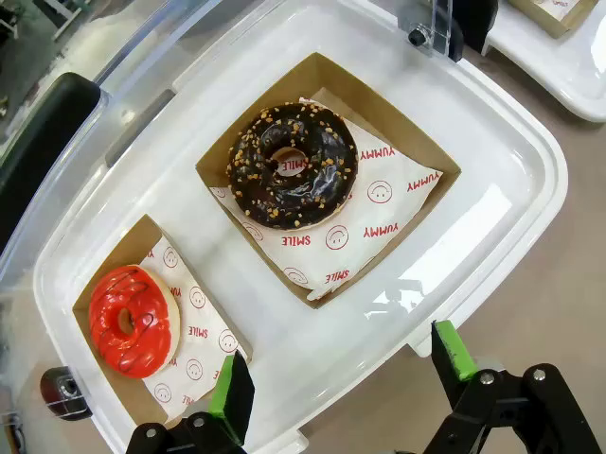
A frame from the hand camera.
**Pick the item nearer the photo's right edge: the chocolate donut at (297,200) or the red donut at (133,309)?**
the chocolate donut

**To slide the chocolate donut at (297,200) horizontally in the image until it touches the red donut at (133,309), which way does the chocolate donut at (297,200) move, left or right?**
left

